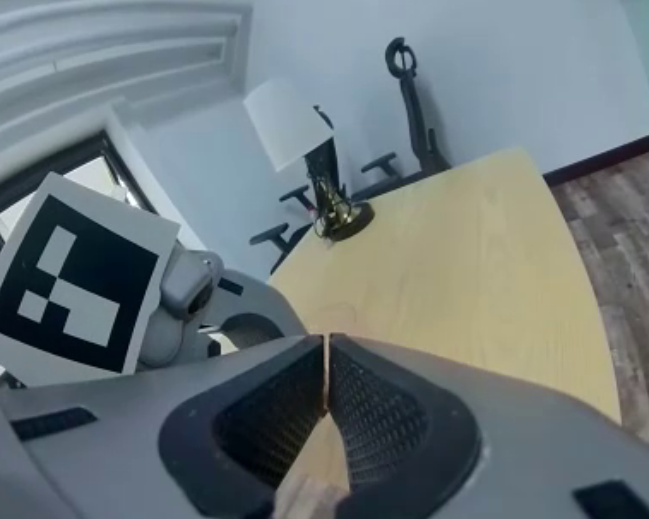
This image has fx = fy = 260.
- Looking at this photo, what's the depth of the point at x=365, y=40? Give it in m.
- about 1.125 m
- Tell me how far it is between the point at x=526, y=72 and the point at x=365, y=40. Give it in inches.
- about 35.4 in
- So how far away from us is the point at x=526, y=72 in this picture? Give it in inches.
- about 34.9 in
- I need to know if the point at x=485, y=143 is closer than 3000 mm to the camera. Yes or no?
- yes
